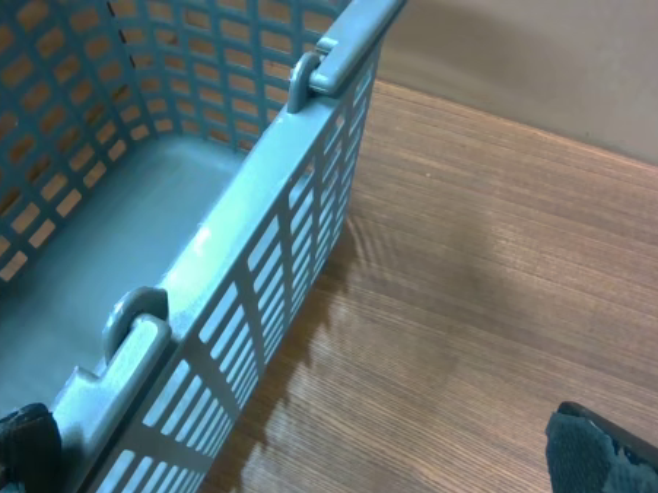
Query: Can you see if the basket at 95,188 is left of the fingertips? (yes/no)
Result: yes
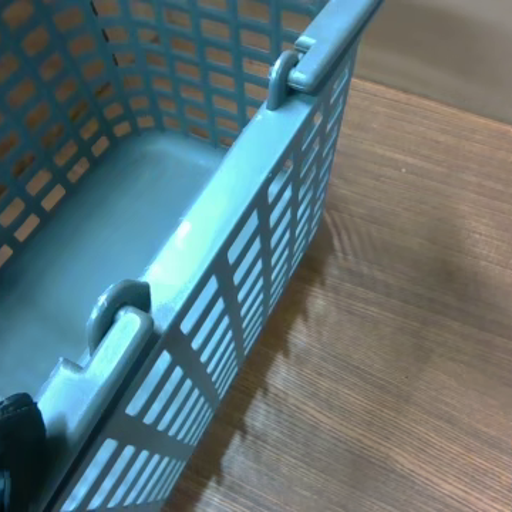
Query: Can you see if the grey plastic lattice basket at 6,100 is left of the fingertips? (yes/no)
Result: yes
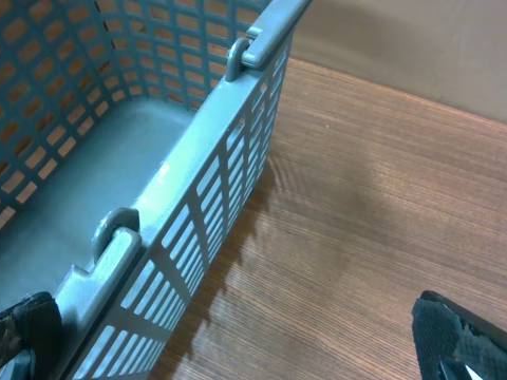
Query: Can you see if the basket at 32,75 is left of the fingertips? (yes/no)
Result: yes
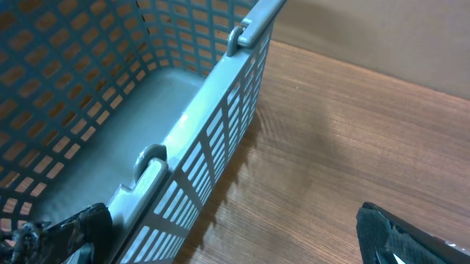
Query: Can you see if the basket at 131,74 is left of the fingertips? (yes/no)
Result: yes
